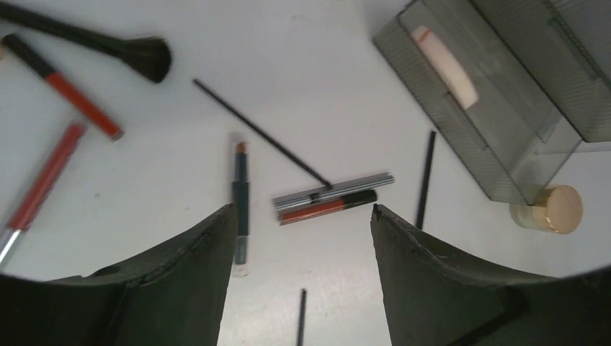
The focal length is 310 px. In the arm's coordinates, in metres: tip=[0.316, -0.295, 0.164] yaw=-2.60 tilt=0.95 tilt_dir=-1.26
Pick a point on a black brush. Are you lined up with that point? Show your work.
Black brush: pixel (145, 53)
Going straight down, the gripper lands at: (258, 198)
Offset right in the picture ≈ -0.096 m
Offset up in the picture ≈ 0.122 m
Picture right, in the arm's axes = (cos(yaw), sin(yaw)) = (cos(-2.60), sin(-2.60)) = (-0.857, -0.516)
Picture up, in the arm's axes = (-sin(yaw), cos(yaw)) = (0.516, -0.857)
Move = offset right · picture right + offset up · picture up = -0.096 · (-0.857, -0.516) + 0.122 · (0.516, -0.857) = (0.145, -0.055) m
New position = tip + move = (0.316, -0.295) + (0.145, -0.055) = (0.461, -0.350) m
Distance to move = √(0.145² + (-0.055)²) = 0.155 m
Lined up (within 0.02 m)? 0.155 ≥ 0.02, so no
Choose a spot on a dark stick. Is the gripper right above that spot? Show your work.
Dark stick: pixel (198, 83)
Going straight down, the gripper lands at: (258, 198)
Offset right in the picture ≈ -0.054 m
Offset up in the picture ≈ 0.106 m
Picture right, in the arm's axes = (cos(yaw), sin(yaw)) = (cos(-2.60), sin(-2.60)) = (-0.857, -0.516)
Picture up, in the arm's axes = (-sin(yaw), cos(yaw)) = (0.516, -0.857)
Move = offset right · picture right + offset up · picture up = -0.054 · (-0.857, -0.516) + 0.106 · (0.516, -0.857) = (0.101, -0.063) m
New position = tip + move = (0.316, -0.295) + (0.101, -0.063) = (0.417, -0.358) m
Distance to move = √(0.101² + (-0.063)²) = 0.119 m
Lined up (within 0.02 m)? 0.119 ≥ 0.02, so no
